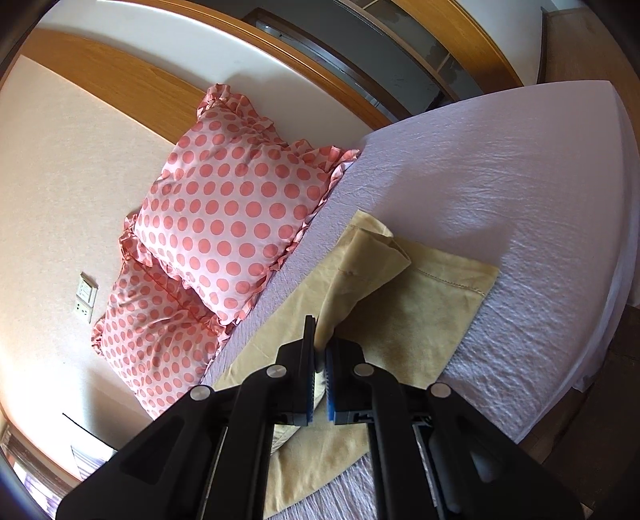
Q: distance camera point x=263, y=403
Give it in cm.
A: Approximately 6.3 cm.
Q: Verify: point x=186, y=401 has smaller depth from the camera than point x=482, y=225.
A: yes
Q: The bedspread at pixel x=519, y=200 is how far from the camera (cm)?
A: The bedspread at pixel x=519, y=200 sits about 10.8 cm away.
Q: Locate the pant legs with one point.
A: x=412, y=304
